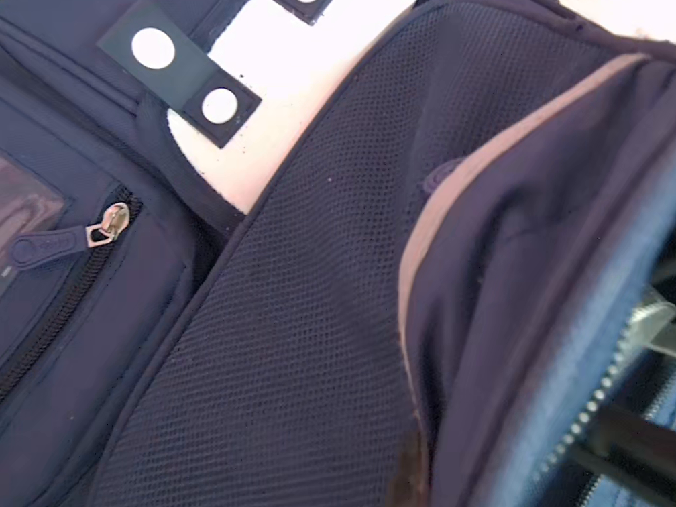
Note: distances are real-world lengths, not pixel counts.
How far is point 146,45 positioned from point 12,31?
0.060 metres

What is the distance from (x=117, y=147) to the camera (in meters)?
0.196

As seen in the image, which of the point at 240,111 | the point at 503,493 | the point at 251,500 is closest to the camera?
the point at 503,493

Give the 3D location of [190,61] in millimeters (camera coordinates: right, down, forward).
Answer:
(-59, -76, 200)

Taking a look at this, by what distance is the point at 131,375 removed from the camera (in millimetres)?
179

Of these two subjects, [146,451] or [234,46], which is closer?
[146,451]

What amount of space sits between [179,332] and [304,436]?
0.056 meters

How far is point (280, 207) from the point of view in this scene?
7.06 inches

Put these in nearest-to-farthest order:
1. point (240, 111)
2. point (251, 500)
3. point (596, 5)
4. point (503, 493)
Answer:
point (503, 493), point (251, 500), point (240, 111), point (596, 5)

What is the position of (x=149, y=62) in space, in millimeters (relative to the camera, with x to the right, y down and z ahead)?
(-72, -72, 192)

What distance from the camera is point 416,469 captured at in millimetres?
81

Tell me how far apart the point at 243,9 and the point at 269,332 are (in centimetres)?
13.5

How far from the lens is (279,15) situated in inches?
8.13

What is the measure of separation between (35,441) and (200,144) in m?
0.107

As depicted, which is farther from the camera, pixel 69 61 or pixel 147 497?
pixel 69 61

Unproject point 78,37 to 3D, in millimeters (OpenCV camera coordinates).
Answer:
(-104, -85, 207)

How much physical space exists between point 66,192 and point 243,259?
72mm

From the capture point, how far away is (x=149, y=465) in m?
0.173

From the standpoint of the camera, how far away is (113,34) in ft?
0.622

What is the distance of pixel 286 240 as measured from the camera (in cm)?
17.7

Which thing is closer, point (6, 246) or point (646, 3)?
point (6, 246)

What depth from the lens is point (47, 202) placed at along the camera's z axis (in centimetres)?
19.8
